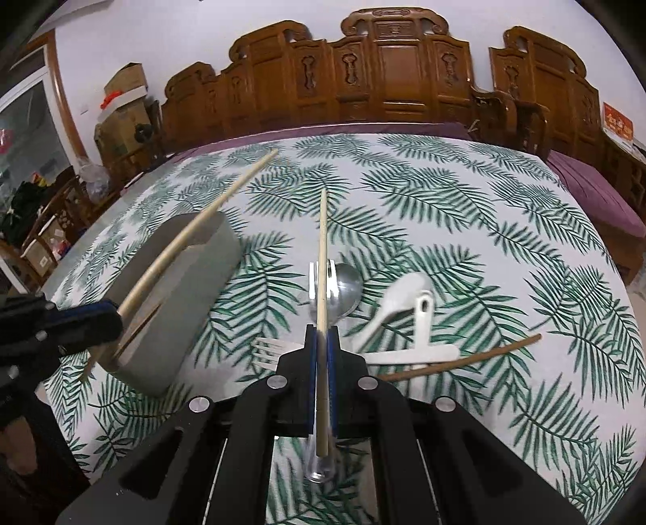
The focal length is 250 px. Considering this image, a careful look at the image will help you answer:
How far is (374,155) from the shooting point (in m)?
0.43

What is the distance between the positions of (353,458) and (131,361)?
177mm

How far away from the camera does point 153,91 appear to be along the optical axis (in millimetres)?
1305

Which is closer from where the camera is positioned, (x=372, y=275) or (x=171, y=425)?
(x=171, y=425)

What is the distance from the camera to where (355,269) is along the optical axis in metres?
0.22

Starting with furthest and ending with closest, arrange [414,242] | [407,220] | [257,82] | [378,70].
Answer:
[257,82]
[378,70]
[407,220]
[414,242]

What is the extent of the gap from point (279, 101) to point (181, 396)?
4.676ft

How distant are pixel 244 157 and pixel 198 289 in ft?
1.60

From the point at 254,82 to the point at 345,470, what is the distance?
1.62m

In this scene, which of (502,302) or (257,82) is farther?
(257,82)

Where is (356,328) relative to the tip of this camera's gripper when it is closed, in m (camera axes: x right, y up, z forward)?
(0.027, -0.009, 0.068)

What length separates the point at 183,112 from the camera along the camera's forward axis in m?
1.34

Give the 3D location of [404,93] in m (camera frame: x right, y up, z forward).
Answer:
(0.388, 0.843, 0.899)

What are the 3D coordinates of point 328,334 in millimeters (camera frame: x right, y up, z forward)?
(3, -29, 115)

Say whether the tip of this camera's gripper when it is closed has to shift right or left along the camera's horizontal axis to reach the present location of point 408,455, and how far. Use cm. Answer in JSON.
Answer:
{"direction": "right", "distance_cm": 2.1}

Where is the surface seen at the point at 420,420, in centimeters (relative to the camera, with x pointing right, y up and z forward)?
(3.2, -4.7, 6.5)

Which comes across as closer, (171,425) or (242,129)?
(171,425)

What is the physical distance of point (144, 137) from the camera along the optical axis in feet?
4.31

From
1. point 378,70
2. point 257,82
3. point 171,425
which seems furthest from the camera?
point 257,82

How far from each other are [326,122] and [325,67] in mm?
317

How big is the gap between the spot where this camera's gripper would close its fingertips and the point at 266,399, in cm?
6.2

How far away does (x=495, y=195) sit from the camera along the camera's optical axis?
11.56 inches

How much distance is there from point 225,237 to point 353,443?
0.22 meters

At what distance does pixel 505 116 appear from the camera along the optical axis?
422mm

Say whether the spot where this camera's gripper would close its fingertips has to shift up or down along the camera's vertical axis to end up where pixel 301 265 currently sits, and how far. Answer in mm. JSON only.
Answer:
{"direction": "up", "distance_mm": 43}

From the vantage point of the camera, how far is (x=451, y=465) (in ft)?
0.14

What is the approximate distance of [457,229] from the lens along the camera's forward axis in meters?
0.26
